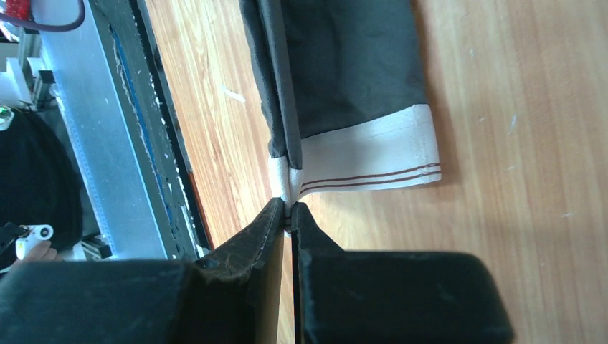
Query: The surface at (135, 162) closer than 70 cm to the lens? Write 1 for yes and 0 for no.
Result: 1
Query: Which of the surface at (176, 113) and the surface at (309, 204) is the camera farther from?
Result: surface at (176, 113)
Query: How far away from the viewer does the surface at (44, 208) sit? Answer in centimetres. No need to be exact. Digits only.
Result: 82
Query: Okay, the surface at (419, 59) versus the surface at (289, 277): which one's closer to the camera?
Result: surface at (289, 277)
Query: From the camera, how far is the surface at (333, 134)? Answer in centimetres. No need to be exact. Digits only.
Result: 18
